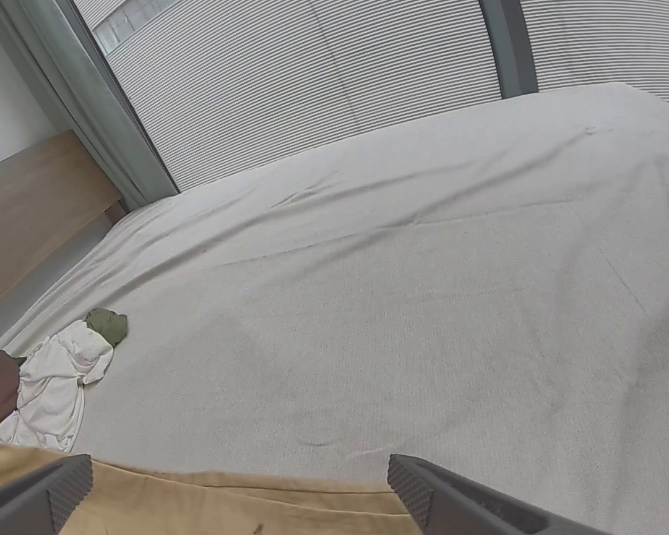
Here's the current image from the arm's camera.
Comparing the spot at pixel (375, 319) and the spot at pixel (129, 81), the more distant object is the spot at pixel (129, 81).
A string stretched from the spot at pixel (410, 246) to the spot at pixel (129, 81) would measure 1.322 metres.
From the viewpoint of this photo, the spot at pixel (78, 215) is 0.977 metres away.
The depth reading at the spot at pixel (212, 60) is 1.015 metres.
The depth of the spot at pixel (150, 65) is 1.010 metres.
